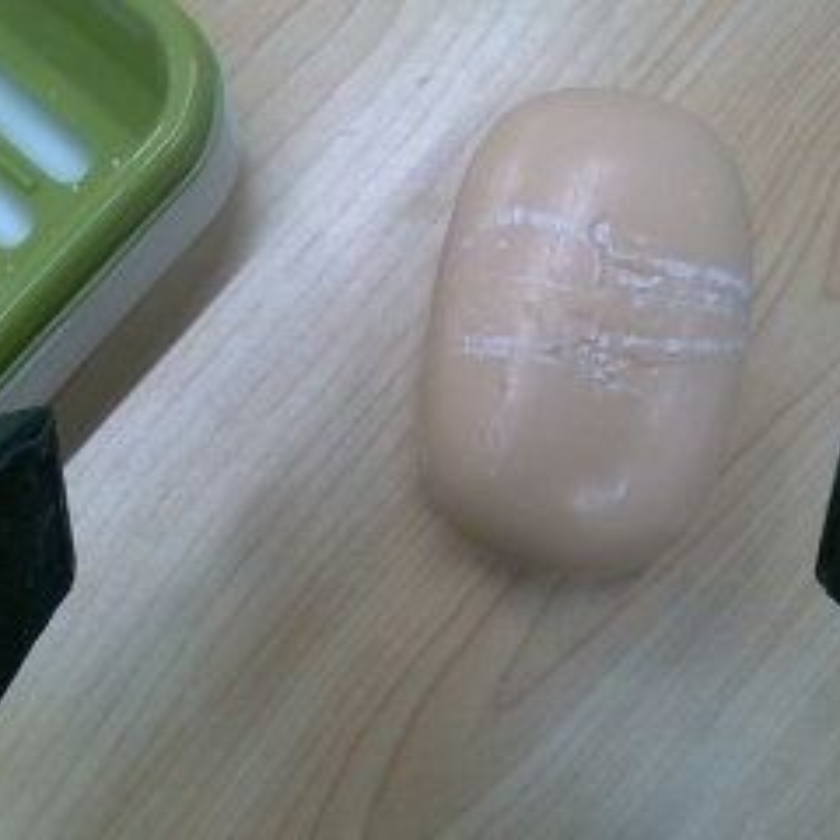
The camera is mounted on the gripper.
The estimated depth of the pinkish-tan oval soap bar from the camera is 131 mm.
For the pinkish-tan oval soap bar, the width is 55 mm.
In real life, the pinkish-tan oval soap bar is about 89 mm long.
